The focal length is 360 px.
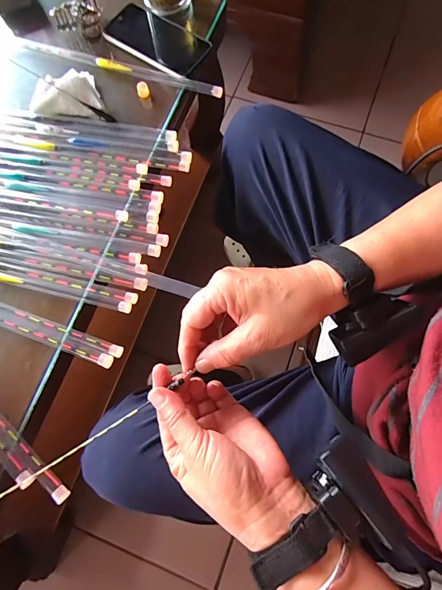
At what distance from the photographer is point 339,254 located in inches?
11.29

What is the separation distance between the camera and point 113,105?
539 millimetres

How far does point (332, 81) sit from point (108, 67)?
92.7cm

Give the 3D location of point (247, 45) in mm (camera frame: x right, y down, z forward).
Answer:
(72, -684, 977)

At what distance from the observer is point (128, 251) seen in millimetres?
463

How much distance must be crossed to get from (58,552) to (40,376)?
561 mm

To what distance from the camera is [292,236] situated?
48.7 cm

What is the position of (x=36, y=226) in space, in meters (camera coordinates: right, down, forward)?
(-0.242, -0.089, 0.468)

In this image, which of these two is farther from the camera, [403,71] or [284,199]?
[403,71]

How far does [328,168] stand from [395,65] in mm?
1028

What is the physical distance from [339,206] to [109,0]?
0.634 meters

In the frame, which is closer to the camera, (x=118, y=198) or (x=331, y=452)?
(x=331, y=452)

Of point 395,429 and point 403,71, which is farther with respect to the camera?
point 403,71

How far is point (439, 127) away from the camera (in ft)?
1.558

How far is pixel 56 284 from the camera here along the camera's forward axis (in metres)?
0.452

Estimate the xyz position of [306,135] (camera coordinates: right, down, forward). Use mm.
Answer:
(109, -201, 450)

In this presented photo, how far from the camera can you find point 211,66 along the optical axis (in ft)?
2.364

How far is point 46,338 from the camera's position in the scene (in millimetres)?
433

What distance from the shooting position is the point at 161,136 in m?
0.504

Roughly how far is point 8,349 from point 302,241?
0.395 meters

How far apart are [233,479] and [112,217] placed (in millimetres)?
350

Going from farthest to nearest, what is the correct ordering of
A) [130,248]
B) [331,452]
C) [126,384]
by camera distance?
[126,384] → [130,248] → [331,452]

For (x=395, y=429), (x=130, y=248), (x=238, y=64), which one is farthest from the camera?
(x=238, y=64)
